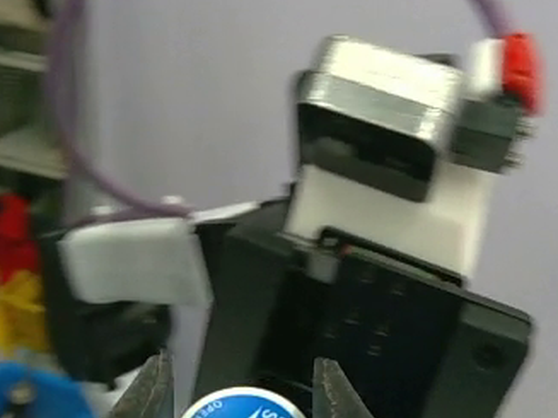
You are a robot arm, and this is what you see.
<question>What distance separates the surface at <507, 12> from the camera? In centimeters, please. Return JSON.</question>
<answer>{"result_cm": 58.6}</answer>
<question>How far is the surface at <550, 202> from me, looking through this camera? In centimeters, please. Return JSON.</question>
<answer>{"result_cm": 63.2}</answer>
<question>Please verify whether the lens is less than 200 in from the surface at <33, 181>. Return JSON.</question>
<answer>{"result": true}</answer>
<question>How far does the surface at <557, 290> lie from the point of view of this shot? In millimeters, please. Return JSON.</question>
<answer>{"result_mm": 664}</answer>
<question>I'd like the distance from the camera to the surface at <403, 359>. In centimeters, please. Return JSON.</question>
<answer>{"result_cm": 20.0}</answer>
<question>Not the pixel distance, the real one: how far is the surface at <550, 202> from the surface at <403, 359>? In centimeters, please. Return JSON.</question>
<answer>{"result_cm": 48.7}</answer>
